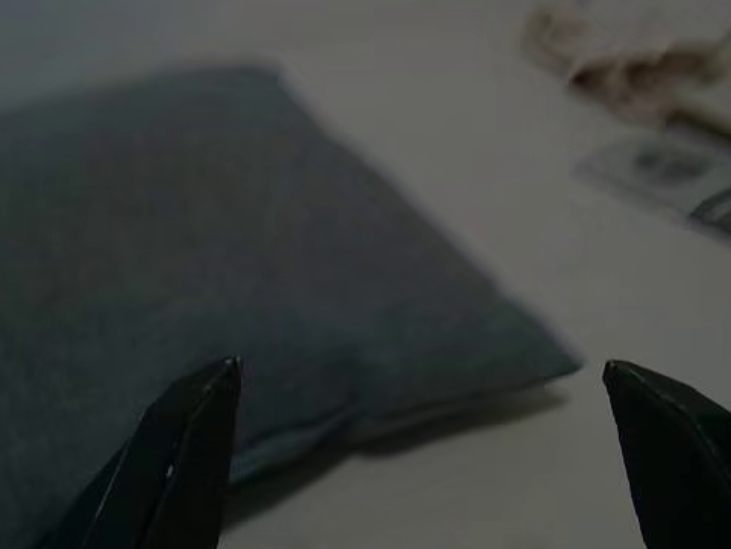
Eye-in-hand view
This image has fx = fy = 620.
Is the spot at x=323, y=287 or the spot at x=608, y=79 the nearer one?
The spot at x=323, y=287

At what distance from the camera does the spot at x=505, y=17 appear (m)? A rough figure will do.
Around 0.80 m

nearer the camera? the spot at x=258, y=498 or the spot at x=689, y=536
The spot at x=689, y=536

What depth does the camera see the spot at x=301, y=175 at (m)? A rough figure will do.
Around 0.25 m

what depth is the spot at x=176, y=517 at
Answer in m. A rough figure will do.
Around 0.08 m

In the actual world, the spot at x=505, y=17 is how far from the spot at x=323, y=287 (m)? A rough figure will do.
Around 0.70 m

